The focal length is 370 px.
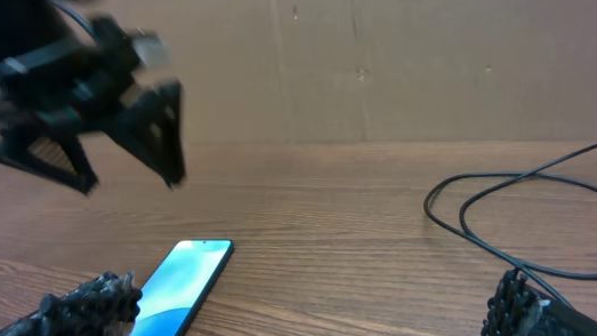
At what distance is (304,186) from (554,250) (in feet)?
1.034

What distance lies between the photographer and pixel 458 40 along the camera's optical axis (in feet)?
1.730

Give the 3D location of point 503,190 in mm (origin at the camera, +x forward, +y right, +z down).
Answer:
(444, 253, 28)

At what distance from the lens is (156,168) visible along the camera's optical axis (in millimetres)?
265

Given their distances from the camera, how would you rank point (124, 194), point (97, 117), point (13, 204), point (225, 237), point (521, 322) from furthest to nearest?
point (13, 204)
point (124, 194)
point (225, 237)
point (97, 117)
point (521, 322)

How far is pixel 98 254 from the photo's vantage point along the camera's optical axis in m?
0.481

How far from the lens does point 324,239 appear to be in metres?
0.424

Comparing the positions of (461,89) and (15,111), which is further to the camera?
(461,89)

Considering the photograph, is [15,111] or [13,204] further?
[13,204]

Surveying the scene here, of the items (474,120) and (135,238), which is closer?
(135,238)

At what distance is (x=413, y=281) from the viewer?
0.343 metres

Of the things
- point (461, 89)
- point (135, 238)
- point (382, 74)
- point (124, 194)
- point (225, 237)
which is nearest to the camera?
point (225, 237)

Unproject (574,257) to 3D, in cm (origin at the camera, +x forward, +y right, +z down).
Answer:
(33.0, 25.5, 8.3)

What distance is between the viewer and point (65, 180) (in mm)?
312

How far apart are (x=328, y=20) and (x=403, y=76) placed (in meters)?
0.151

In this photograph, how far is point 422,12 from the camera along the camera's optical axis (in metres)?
0.529

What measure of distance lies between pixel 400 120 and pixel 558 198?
0.871 ft

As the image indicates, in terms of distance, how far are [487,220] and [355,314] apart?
19.1cm

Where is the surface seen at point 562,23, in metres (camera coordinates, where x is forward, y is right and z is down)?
(0.468, 0.351, -0.192)

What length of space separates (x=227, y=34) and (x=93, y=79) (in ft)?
1.516

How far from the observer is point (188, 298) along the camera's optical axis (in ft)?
1.203

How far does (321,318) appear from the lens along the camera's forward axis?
1.070 ft

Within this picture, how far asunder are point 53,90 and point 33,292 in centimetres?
31.3
